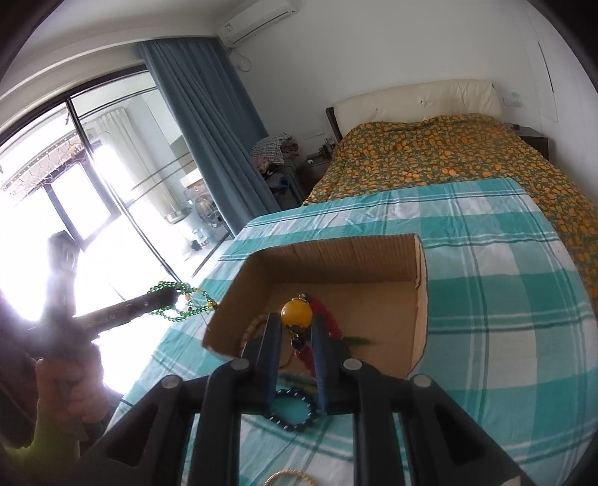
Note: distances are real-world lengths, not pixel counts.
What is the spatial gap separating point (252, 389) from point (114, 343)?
300.9cm

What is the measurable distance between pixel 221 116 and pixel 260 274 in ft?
5.945

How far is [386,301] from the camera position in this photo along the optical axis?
0.320 metres

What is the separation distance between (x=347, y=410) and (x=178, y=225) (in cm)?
329.7

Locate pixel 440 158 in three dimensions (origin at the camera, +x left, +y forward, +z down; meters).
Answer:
(-0.966, 1.194, -0.663)

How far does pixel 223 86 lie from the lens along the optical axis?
181.0 cm

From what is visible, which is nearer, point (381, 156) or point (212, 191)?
point (381, 156)

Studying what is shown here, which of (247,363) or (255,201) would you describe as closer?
(247,363)

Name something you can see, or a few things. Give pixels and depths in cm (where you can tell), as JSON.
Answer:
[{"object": "green necklace", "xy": [176, 303]}, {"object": "black bead bracelet", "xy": [295, 408]}, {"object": "box", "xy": [336, 250], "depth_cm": 34.3}, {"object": "teal checked tablecloth", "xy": [505, 299]}, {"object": "red bead bracelet", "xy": [329, 318]}, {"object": "gold bangle", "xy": [288, 479]}]

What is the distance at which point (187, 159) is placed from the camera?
8.026 ft

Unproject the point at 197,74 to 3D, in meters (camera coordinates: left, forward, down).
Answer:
(0.886, 1.438, -1.675)

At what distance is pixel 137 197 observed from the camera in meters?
2.465

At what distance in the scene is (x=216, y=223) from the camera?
2555 millimetres

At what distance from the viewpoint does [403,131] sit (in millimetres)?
1532

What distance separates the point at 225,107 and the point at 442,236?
2310 mm

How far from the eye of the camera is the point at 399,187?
1143 mm

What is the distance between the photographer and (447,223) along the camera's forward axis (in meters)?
0.381

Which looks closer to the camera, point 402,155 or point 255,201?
point 402,155
